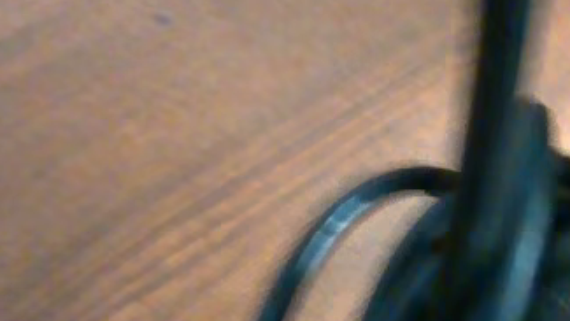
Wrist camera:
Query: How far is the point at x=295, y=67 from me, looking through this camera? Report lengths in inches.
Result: 13.6 inches
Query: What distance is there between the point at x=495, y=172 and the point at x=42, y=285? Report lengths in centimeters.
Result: 24.9 centimeters
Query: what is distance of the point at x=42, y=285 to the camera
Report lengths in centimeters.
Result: 27.9 centimeters
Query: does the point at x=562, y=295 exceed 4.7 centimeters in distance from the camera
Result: yes
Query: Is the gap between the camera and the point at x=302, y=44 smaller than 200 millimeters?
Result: no
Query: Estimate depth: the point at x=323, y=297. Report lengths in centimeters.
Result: 29.5 centimeters
